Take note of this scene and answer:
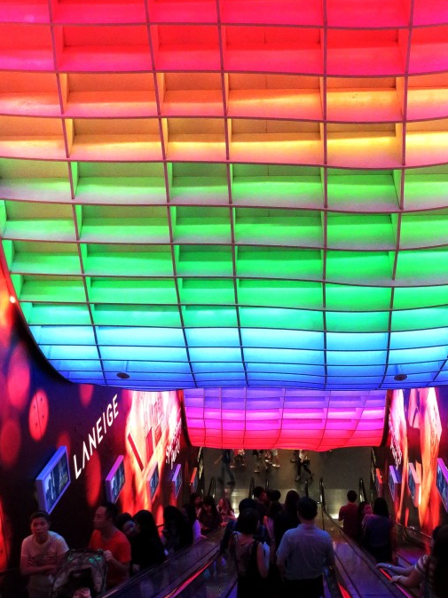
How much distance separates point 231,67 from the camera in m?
8.11

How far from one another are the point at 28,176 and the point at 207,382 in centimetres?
544

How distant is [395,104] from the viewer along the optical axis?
8421 millimetres

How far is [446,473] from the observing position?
582 inches

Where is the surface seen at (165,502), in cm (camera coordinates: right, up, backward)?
(-168, -585, -2210)

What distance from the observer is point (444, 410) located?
50.5ft

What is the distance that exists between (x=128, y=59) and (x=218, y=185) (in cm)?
197

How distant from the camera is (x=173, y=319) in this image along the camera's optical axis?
1139 cm

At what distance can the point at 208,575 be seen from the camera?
8623mm

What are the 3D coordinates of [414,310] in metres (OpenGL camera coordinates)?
(2.84, -0.17, -11.36)

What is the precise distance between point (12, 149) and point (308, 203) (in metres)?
3.50

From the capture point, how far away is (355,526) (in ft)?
39.1

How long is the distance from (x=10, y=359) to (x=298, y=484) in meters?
20.2

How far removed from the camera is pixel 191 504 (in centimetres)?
1564

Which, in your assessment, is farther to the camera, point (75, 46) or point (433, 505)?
point (433, 505)

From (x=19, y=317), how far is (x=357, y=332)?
4902 mm

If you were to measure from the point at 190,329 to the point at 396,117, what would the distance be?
473 centimetres

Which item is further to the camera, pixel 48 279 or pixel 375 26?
pixel 48 279

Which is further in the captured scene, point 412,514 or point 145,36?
point 412,514

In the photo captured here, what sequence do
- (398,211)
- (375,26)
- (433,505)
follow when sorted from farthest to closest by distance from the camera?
(433,505) → (398,211) → (375,26)

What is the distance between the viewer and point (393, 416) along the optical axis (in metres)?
22.7

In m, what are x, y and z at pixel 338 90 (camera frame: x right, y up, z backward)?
(1.27, 2.30, -8.56)

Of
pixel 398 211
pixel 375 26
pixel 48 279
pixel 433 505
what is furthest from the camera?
pixel 433 505
